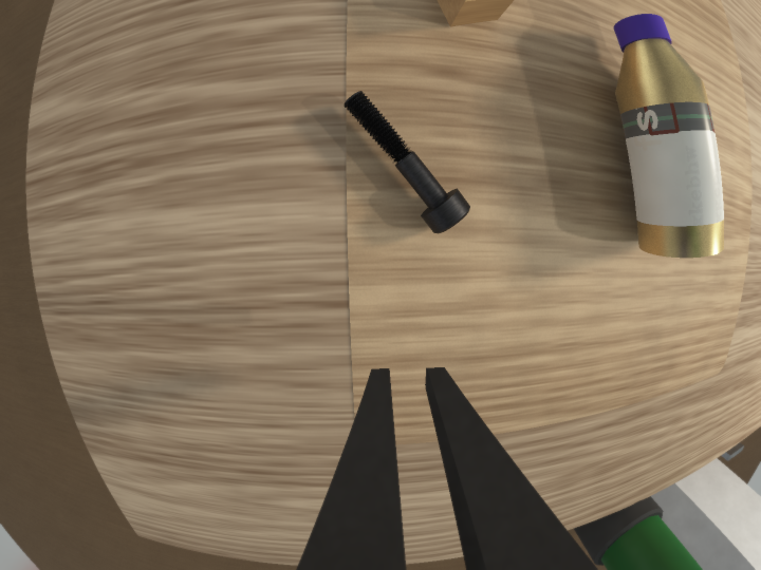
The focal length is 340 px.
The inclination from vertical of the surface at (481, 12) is 0 degrees.
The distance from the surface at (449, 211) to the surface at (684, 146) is 11.5 cm.
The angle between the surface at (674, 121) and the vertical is 45 degrees.
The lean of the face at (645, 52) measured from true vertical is 27 degrees.
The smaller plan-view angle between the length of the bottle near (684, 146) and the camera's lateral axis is 77 degrees.
